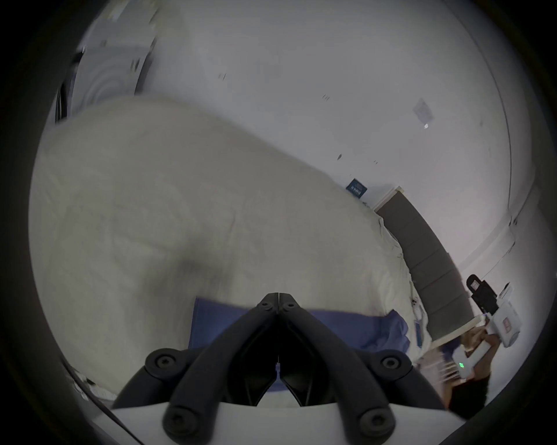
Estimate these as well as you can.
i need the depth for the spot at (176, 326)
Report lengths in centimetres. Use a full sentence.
From the lens, the spot at (176, 326) is about 17.0cm away.
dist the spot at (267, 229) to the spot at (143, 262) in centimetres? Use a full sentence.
Measured point to point, the spot at (267, 229) and the spot at (143, 262) are 28.4cm apart.
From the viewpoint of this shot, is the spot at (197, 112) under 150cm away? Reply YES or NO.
YES
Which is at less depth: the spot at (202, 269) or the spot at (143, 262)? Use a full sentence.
Comparing the spot at (202, 269) and the spot at (143, 262), the smaller distance from the camera belongs to the spot at (143, 262).
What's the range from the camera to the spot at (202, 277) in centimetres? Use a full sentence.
From the viewpoint of this photo, the spot at (202, 277) is 24.3cm away.
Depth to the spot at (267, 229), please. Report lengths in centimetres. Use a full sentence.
In camera coordinates, the spot at (267, 229) has a depth of 40.7cm.
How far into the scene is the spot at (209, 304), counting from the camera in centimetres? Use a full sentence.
The estimated depth of the spot at (209, 304) from the camera is 21.8cm.
